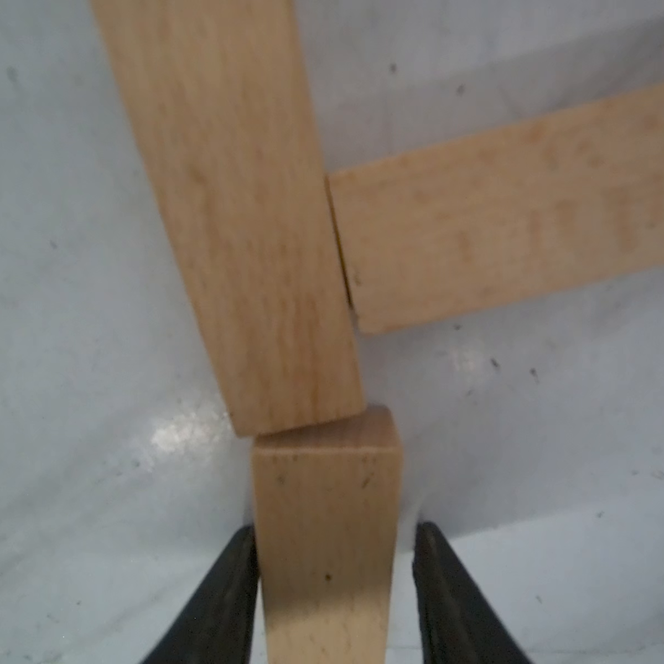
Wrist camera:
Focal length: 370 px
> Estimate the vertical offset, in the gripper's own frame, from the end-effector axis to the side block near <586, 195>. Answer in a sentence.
In tool coordinates, the vertical delta from the gripper's pointing axis to the side block near <586, 195> is 3.2 in up.
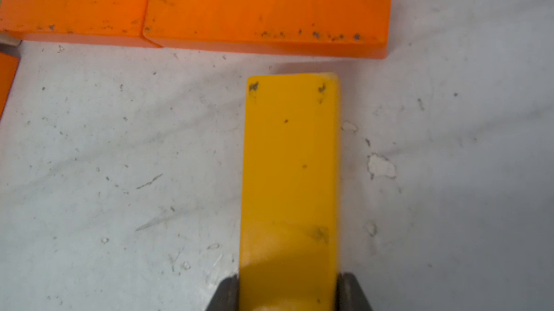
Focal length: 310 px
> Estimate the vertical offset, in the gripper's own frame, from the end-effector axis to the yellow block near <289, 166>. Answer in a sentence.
In tool coordinates, the vertical delta from the gripper's pointing axis to the yellow block is 1.5 in up.
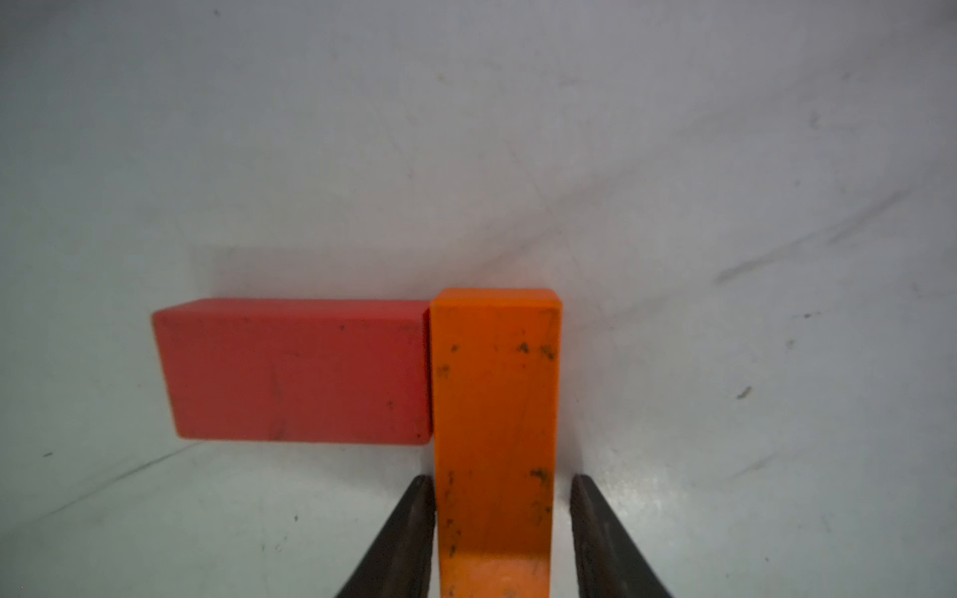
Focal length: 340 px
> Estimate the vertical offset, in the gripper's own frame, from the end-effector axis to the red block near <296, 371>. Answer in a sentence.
In tool coordinates, the vertical delta from the gripper's pointing axis to the red block near <296, 371> is 1.7 in up.
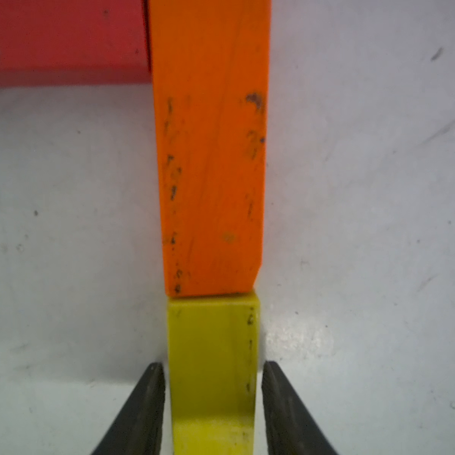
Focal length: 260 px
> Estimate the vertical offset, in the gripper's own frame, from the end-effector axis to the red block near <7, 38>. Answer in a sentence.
In tool coordinates, the vertical delta from the gripper's pointing axis to the red block near <7, 38> is 3.8 in up.
